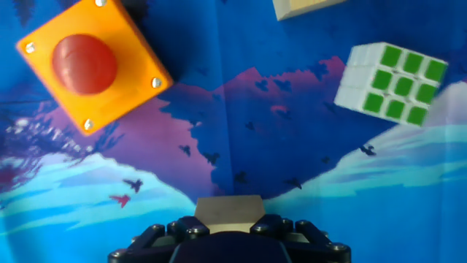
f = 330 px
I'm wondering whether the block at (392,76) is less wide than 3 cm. No
